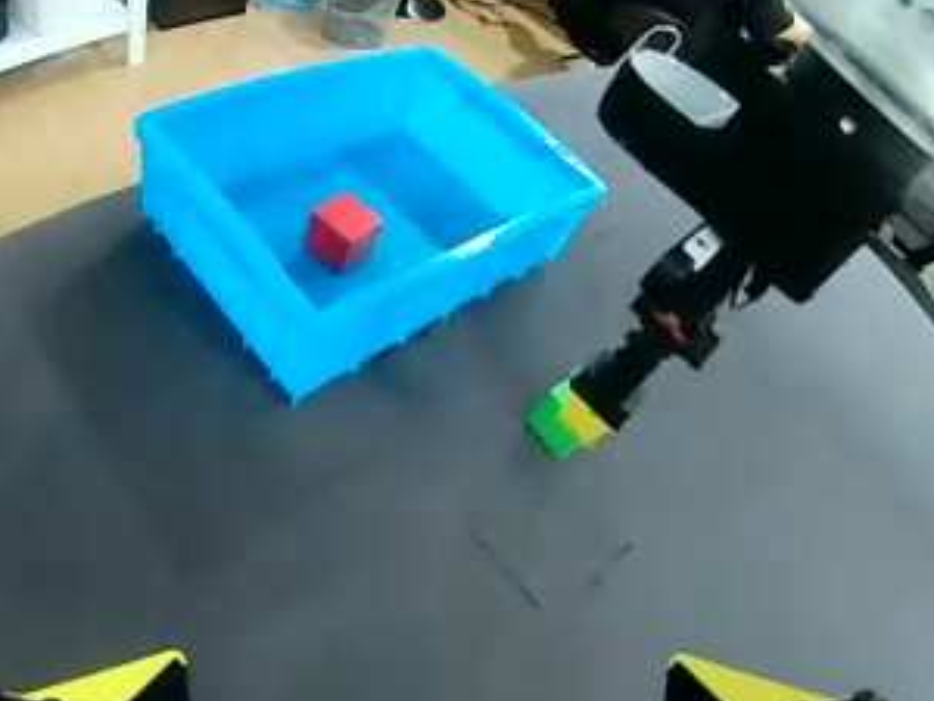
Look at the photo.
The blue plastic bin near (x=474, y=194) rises 0.073 m from the table.
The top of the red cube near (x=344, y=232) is 0.037 m above the table.
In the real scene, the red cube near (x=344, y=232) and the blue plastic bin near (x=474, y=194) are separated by 0.136 m, point to point.
